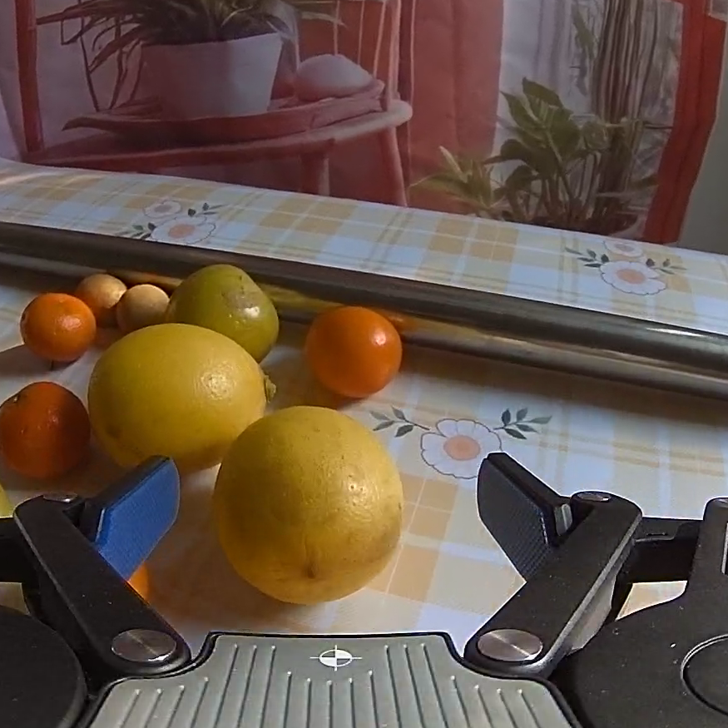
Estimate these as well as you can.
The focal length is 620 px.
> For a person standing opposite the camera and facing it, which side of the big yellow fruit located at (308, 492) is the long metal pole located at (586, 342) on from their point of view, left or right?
Left.
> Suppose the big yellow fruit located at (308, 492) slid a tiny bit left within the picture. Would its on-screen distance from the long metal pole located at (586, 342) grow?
Yes.
